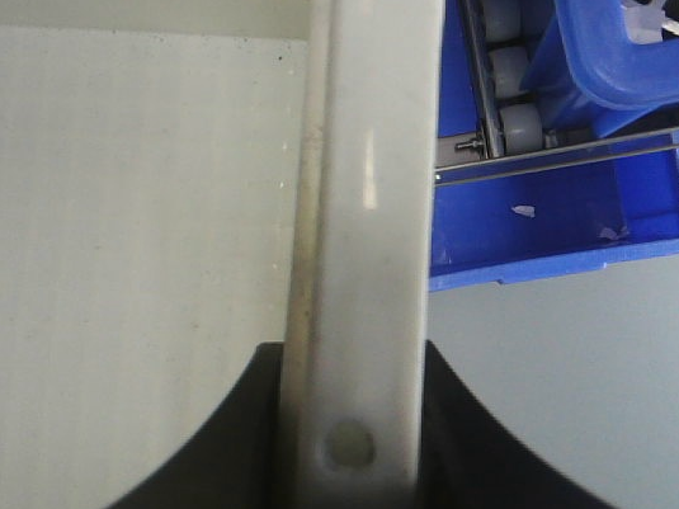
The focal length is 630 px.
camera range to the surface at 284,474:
3.3 inches
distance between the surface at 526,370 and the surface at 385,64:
40.3 inches
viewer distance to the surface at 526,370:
40.6 inches
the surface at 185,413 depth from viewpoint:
11.3 inches
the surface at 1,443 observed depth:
11.6 inches
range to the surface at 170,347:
11.3 inches
